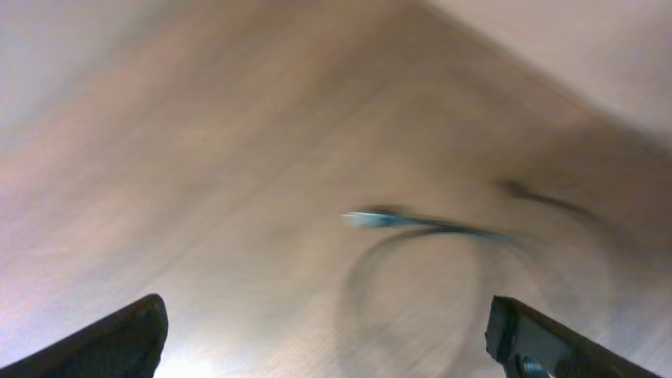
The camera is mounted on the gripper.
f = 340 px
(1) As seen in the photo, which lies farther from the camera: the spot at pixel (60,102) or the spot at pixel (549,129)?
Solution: The spot at pixel (60,102).
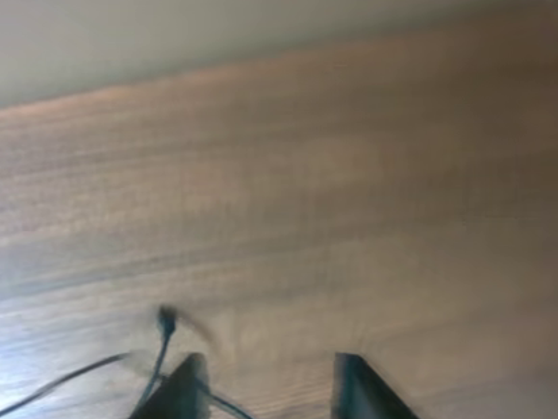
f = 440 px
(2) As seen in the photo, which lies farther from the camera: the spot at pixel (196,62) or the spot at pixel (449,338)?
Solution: The spot at pixel (196,62).
